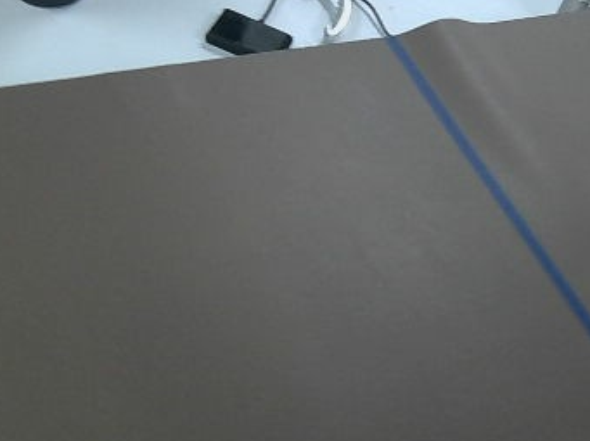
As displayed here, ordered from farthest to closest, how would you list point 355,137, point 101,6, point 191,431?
point 101,6 → point 355,137 → point 191,431

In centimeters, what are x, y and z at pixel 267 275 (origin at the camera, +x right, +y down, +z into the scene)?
(-1.7, 3.4, 49.5)

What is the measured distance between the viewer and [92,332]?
1.521 ft

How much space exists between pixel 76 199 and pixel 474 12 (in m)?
0.439

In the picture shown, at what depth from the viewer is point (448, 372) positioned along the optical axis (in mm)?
466

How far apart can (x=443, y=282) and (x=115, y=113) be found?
0.827 ft

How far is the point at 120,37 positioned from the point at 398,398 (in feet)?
1.345

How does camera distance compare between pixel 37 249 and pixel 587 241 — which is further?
pixel 587 241

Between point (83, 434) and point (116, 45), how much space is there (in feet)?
1.213

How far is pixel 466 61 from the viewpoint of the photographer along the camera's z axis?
24.66 inches

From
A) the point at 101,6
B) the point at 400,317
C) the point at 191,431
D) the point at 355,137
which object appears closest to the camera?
the point at 191,431

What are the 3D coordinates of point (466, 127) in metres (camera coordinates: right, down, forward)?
(0.127, -0.069, 0.584)

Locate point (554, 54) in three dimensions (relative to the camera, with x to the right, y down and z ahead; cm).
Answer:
(21.4, -13.7, 64.3)

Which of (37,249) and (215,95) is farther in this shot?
(215,95)

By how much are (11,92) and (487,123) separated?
1.111 feet

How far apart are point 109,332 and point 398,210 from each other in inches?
7.82

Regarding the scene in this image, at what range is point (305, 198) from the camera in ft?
1.747

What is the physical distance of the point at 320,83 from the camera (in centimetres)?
59.7

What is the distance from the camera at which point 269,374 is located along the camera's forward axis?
45.7cm

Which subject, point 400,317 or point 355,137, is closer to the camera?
point 400,317

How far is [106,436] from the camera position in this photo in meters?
0.430

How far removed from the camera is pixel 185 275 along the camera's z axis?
49.0 centimetres

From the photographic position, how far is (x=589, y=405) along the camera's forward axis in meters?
0.460
